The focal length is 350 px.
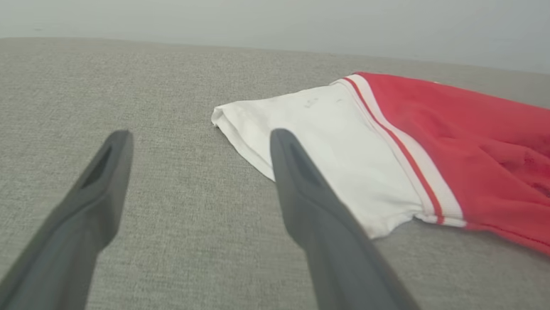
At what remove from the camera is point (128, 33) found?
0.54 metres

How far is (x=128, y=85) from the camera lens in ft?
0.96

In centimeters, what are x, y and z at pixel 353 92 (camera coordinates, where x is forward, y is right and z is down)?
(28.6, 6.1, -5.0)

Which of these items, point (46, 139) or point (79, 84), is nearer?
point (46, 139)

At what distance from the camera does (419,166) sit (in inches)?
8.93

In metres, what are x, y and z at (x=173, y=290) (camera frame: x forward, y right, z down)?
(0.168, -0.049, 0.065)

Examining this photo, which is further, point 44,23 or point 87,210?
point 44,23

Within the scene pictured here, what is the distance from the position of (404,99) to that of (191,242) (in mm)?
187

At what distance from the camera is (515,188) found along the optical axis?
0.711 feet

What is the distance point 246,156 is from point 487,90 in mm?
263

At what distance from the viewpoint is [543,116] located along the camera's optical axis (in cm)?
25.3

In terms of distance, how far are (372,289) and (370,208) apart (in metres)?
0.16

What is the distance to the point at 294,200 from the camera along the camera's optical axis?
0.08 m

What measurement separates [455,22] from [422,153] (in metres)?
0.43

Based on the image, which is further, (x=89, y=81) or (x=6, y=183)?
(x=89, y=81)

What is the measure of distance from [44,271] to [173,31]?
54.7 cm

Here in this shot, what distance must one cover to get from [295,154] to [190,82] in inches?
9.49

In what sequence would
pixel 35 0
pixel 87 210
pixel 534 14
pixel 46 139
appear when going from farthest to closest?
pixel 534 14, pixel 35 0, pixel 46 139, pixel 87 210

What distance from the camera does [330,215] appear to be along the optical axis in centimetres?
7.8

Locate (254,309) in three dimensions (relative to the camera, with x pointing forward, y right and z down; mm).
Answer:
(170, -10, 71)

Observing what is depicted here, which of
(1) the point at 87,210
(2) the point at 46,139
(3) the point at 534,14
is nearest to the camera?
(1) the point at 87,210

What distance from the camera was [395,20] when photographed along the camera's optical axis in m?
0.56

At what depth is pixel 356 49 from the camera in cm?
58.3
